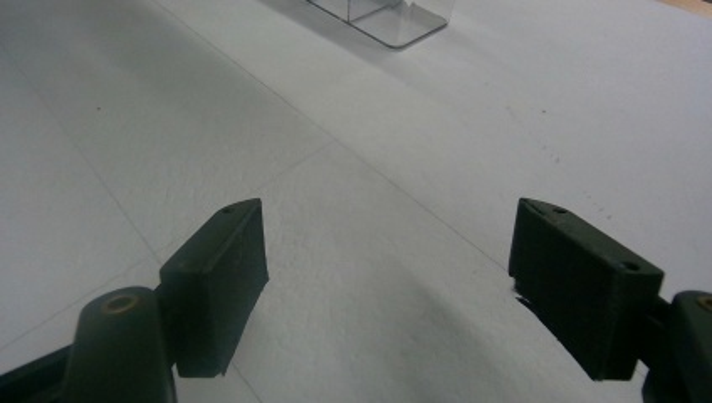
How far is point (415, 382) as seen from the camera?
0.381ft

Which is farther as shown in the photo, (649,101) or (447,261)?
(649,101)

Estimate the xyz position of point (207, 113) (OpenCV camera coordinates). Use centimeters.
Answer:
(-7.6, -4.5, 18.6)

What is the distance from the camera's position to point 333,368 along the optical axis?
117 mm

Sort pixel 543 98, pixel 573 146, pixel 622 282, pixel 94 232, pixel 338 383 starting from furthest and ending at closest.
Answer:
pixel 543 98 → pixel 573 146 → pixel 94 232 → pixel 338 383 → pixel 622 282

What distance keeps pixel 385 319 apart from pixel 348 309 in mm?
13

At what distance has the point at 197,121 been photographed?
182mm

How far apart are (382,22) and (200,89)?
13.1cm

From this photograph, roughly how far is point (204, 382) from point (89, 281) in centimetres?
5.9

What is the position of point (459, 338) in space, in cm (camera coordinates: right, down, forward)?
(3.6, 4.7, 12.5)

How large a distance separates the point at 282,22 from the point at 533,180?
18.7cm

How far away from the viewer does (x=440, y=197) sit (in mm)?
162

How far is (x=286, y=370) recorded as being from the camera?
0.116m

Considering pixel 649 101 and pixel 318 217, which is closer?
pixel 318 217

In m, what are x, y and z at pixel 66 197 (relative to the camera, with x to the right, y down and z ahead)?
(-0.121, -0.002, 0.152)

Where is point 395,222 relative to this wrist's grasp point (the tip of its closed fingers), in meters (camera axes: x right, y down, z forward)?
(0.008, 0.002, 0.040)

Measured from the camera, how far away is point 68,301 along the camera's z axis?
0.413ft

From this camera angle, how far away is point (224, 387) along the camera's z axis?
11.2cm

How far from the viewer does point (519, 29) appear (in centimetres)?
25.4

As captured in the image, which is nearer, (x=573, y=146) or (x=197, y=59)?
(x=573, y=146)

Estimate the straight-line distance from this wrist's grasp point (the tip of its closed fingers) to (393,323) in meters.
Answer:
0.039

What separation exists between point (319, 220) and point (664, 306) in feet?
0.366

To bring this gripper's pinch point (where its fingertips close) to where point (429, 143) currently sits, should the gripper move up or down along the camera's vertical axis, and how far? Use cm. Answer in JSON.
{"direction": "up", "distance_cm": 3.5}

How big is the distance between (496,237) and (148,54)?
0.217m

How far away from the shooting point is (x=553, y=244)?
0.081 metres

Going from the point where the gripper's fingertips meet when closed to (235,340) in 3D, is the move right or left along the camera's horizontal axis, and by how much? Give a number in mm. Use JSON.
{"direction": "left", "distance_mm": 35}

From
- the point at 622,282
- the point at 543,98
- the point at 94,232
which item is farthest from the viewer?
the point at 543,98
